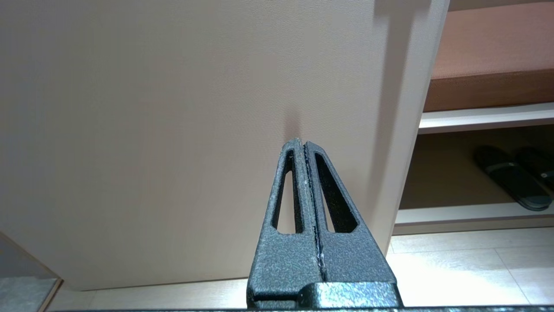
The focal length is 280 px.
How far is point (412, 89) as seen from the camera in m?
0.455

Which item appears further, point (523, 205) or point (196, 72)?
point (523, 205)

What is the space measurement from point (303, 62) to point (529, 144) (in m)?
1.099

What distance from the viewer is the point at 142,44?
0.406 metres

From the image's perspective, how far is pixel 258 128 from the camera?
1.646 ft

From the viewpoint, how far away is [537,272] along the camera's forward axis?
0.783 m

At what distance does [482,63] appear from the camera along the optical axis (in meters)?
0.623

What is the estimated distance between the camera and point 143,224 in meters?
0.675

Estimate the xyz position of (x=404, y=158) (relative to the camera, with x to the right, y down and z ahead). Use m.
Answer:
(0.252, -0.009, 0.550)

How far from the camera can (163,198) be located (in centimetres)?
61.5

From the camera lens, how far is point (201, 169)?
0.564 meters

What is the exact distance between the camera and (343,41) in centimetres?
40.8

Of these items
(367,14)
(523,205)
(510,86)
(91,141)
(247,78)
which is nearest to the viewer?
(367,14)

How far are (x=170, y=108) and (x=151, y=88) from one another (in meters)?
0.043

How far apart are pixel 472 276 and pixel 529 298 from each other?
125 millimetres

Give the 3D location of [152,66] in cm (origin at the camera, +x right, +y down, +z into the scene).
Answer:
(-19.0, -14.9, 42.7)

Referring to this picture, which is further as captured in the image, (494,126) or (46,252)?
(46,252)

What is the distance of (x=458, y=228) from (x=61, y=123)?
41.29 inches

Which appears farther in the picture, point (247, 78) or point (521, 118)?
point (521, 118)

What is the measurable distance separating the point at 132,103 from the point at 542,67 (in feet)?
2.697

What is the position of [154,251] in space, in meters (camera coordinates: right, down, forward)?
(-0.323, 0.233, 0.746)

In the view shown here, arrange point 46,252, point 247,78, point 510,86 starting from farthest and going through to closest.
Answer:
1. point 46,252
2. point 510,86
3. point 247,78

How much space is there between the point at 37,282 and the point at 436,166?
143.6 centimetres
